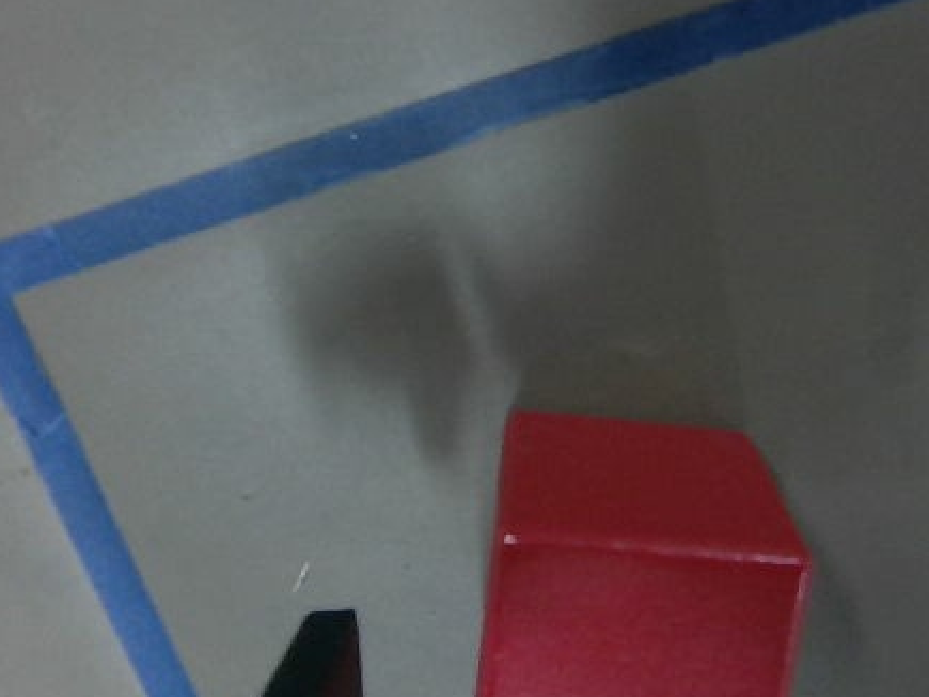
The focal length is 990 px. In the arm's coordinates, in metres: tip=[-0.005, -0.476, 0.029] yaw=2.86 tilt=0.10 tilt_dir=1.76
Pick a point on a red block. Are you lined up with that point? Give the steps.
Red block: at (650, 561)
Spot straight below the gripper: (654, 626)
Offset right in the image ≈ -0.001 m
Offset up in the image ≈ 0.015 m
Image right, in the arm's axes = (cos(yaw), sin(yaw)) = (cos(2.86), sin(2.86)) = (-0.961, 0.278)
Image up, in the arm's axes = (-sin(yaw), cos(yaw)) = (-0.278, -0.961)
Move = offset right * image right + offset up * image up = -0.001 * (-0.961, 0.278) + 0.015 * (-0.278, -0.961) = (-0.003, -0.015) m
New position = tip + move = (-0.005, -0.476) + (-0.003, -0.015) = (-0.008, -0.491) m
Distance to move = sqrt((-0.003)^2 + (-0.015)^2) = 0.015 m
Lined up (within 0.02 m)? 0.015 < 0.02, so yes
